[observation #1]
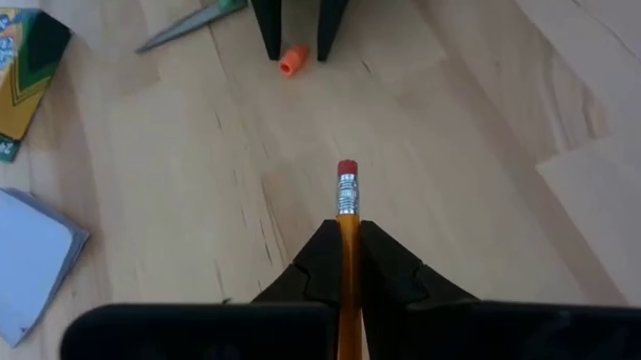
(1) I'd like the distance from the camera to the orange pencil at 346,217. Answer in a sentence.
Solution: The orange pencil at 346,217 has a depth from the camera of 107 mm.
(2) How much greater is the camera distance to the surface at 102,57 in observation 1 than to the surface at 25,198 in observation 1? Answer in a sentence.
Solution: The surface at 102,57 in observation 1 sits deeper in the scene than the surface at 25,198 in observation 1, by 38 mm.
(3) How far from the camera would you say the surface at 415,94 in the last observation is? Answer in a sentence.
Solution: The z-distance from the camera to the surface at 415,94 in the last observation is 202 mm.
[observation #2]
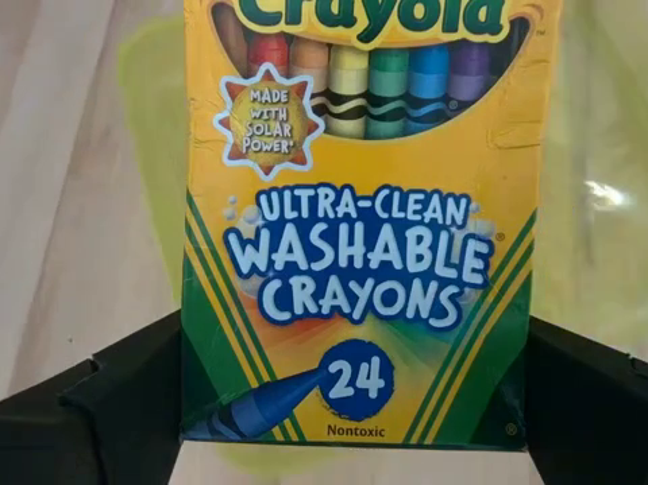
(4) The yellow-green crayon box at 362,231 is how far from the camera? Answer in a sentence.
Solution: The photo places the yellow-green crayon box at 362,231 at a depth of 85 mm.
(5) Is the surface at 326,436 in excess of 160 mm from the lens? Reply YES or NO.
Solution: NO
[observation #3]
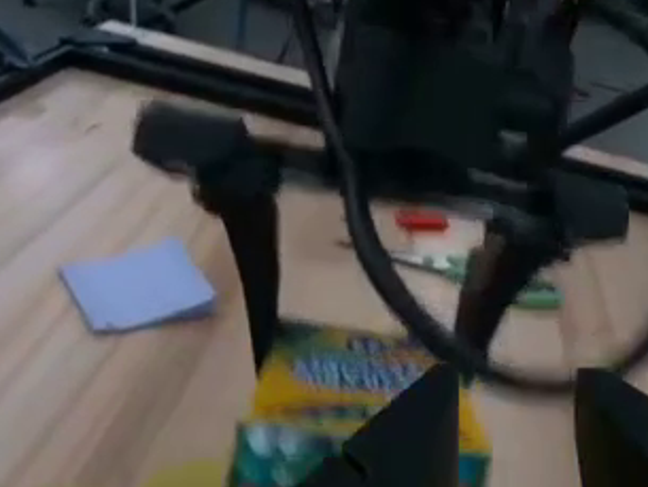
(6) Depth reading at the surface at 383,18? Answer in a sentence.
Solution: From the lens, the surface at 383,18 is about 238 mm away.
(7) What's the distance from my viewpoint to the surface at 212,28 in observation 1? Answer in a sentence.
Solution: Looking through the camera, the surface at 212,28 in observation 1 is about 250 mm away.
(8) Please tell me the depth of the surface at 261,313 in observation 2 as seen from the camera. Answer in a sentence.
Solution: Relative to the camera, the surface at 261,313 in observation 2 sits at a depth of 84 mm.
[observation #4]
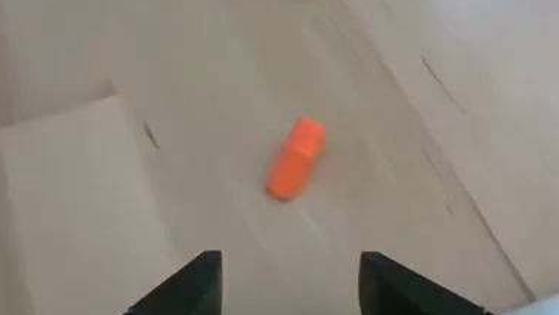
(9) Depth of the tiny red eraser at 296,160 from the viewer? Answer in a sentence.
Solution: The camera sees the tiny red eraser at 296,160 at a depth of 144 mm.
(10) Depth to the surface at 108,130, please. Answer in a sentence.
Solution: The photo places the surface at 108,130 at a depth of 151 mm.
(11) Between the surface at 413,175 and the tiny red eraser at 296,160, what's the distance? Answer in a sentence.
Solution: The estimated distance from the tiny red eraser at 296,160 to the surface at 413,175 is 38 mm.
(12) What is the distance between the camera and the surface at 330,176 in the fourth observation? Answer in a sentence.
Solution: As far as I can tell, the surface at 330,176 in the fourth observation is 149 mm from the camera.
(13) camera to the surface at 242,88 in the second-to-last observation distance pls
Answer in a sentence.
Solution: The camera sees the surface at 242,88 in the second-to-last observation at a depth of 807 mm.
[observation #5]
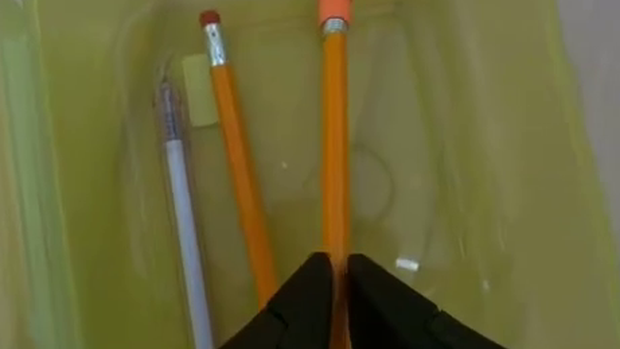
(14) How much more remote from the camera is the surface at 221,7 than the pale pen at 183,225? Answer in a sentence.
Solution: Subtracting the depth of the pale pen at 183,225 from that of the surface at 221,7 gives 22 mm.
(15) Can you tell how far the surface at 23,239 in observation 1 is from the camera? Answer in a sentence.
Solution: Measured from the camera, the surface at 23,239 in observation 1 is 217 mm away.
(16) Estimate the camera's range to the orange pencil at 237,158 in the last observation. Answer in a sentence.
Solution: The orange pencil at 237,158 in the last observation sits 139 mm from the camera.
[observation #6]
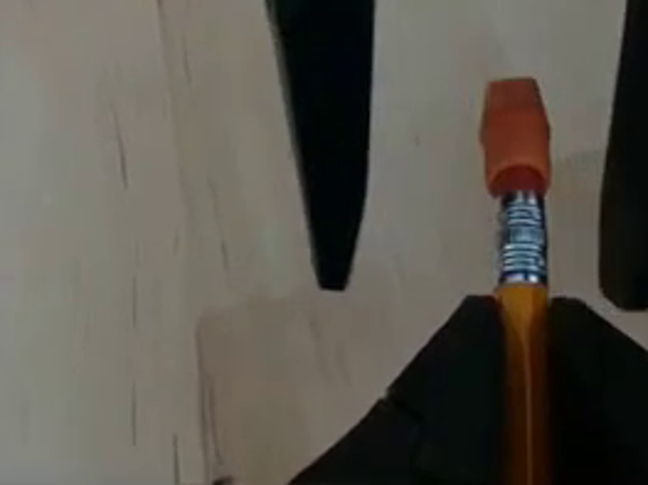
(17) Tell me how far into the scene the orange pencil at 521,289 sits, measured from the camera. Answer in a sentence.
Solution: The scene depth at the orange pencil at 521,289 is 103 mm.
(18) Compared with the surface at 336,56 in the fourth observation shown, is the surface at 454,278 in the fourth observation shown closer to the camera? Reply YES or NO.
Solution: YES
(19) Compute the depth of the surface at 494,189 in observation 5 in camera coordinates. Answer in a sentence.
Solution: Relative to the camera, the surface at 494,189 in observation 5 sits at a depth of 151 mm.
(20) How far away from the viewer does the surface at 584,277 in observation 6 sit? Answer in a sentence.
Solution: The photo places the surface at 584,277 in observation 6 at a depth of 187 mm.
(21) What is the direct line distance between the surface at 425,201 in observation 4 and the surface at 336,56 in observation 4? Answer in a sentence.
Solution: The actual distance between the surface at 425,201 in observation 4 and the surface at 336,56 in observation 4 is close to 60 mm.
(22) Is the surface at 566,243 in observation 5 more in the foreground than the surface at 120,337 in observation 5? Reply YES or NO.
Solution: NO
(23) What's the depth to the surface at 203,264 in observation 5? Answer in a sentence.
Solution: The distance from the camera to the surface at 203,264 in observation 5 comes out to 136 mm.
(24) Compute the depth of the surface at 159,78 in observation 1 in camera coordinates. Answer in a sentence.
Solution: The surface at 159,78 in observation 1 sits 246 mm from the camera.
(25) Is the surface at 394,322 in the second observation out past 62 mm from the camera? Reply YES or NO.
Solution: YES
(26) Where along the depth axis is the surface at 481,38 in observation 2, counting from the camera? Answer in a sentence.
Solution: The surface at 481,38 in observation 2 appears at a camera distance of 83 mm.
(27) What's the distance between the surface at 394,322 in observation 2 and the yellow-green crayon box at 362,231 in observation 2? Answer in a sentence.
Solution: A string stretched from the surface at 394,322 in observation 2 to the yellow-green crayon box at 362,231 in observation 2 would measure 19 mm.
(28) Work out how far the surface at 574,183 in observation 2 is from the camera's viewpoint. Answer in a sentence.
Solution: The scene depth at the surface at 574,183 in observation 2 is 232 mm.
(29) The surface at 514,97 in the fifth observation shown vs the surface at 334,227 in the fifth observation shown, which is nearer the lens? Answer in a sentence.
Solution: Of the surface at 514,97 in the fifth observation shown and the surface at 334,227 in the fifth observation shown, the camera is closer to the surface at 334,227 in the fifth observation shown.
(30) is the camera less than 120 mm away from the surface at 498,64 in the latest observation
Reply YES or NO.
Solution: NO
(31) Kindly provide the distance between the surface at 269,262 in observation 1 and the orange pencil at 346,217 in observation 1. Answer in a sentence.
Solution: As the crow flies, the surface at 269,262 in observation 1 to the orange pencil at 346,217 in observation 1 is 96 mm.
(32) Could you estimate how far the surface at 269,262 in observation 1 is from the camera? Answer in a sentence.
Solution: Relative to the camera, the surface at 269,262 in observation 1 sits at a depth of 189 mm.
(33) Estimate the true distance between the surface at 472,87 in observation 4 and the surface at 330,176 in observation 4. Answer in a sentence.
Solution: The 3D distance between the surface at 472,87 in observation 4 and the surface at 330,176 in observation 4 comes to 63 mm.
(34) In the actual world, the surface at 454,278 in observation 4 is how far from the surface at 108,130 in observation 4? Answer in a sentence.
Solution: Measured point to point, the surface at 454,278 in observation 4 and the surface at 108,130 in observation 4 are 114 mm apart.
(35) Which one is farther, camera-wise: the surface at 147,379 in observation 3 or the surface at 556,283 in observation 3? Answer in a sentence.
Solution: Between the surface at 147,379 in observation 3 and the surface at 556,283 in observation 3, the one lying at greater depth is the surface at 556,283 in observation 3.
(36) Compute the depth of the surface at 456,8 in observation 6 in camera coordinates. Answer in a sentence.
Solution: Relative to the camera, the surface at 456,8 in observation 6 sits at a depth of 222 mm.
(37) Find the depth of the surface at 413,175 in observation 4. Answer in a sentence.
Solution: As far as I can tell, the surface at 413,175 in observation 4 is 152 mm from the camera.
